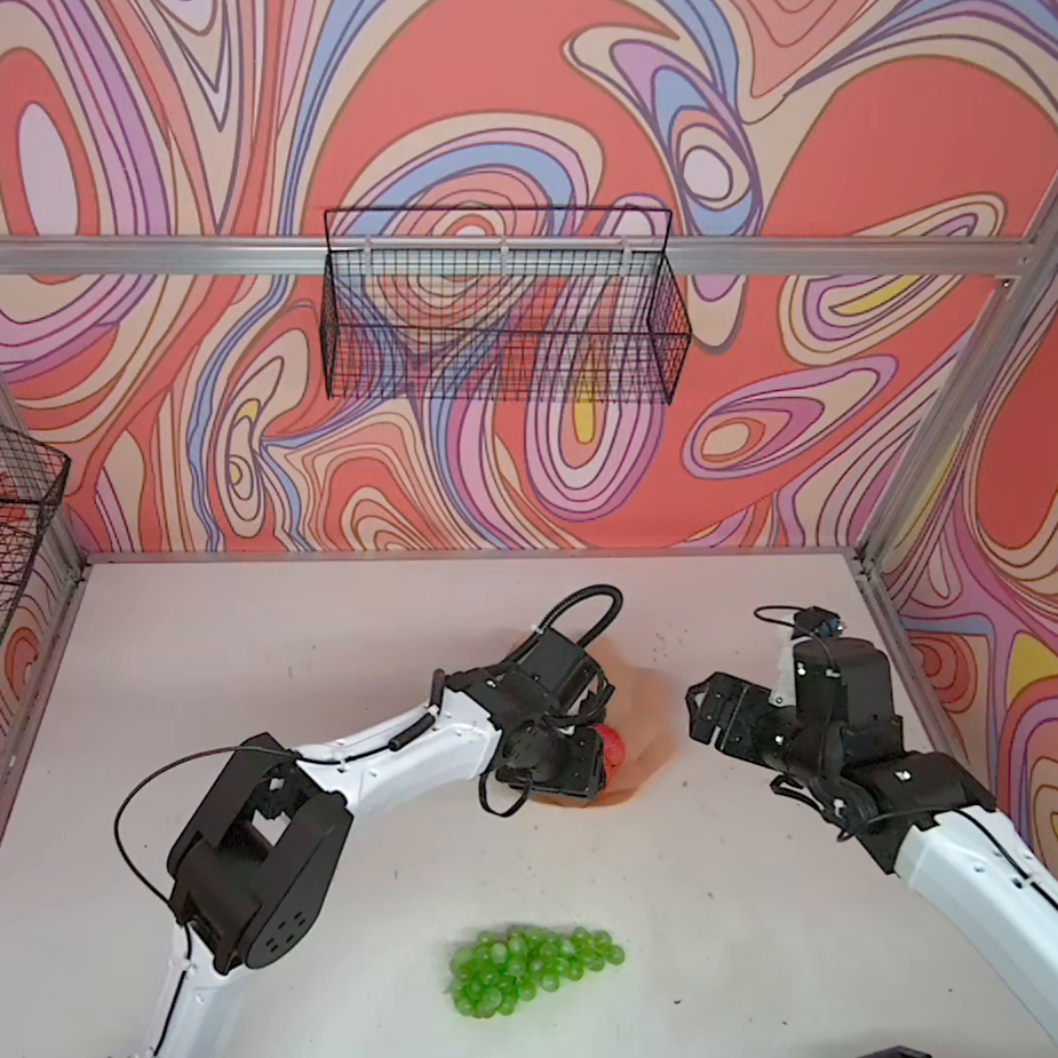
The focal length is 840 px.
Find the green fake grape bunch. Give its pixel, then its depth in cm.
(500, 970), 80.9 cm
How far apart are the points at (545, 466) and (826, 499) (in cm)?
42.6
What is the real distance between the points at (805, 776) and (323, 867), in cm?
38.6
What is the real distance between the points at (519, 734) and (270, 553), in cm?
70.1
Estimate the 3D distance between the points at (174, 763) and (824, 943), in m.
0.716
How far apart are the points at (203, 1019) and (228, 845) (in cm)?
13.7
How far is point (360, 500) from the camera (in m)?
1.206
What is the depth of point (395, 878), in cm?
92.1
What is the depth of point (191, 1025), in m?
0.582
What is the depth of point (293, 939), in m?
0.561
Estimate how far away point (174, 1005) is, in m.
0.581
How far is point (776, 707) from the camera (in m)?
0.735
